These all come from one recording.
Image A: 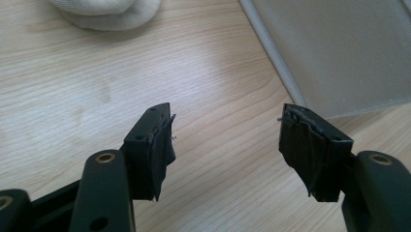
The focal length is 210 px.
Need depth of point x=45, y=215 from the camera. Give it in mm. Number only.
61
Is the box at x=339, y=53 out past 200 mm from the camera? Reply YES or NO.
NO
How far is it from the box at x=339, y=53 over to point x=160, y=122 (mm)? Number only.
117
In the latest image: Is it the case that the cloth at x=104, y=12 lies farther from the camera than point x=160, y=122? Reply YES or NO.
YES
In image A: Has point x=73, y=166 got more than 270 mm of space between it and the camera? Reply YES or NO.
NO
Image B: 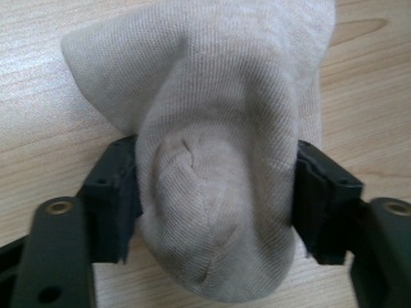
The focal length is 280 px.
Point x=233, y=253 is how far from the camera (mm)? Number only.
88
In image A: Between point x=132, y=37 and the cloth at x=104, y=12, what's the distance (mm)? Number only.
31
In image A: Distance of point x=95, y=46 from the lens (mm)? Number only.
141
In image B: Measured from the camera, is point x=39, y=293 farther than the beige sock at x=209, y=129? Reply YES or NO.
NO
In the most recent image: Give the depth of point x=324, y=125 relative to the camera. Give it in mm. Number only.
121
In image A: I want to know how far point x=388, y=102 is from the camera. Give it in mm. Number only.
117
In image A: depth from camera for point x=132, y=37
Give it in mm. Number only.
150
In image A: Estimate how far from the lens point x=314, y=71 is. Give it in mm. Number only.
150
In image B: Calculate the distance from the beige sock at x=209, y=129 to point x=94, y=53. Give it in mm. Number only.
41
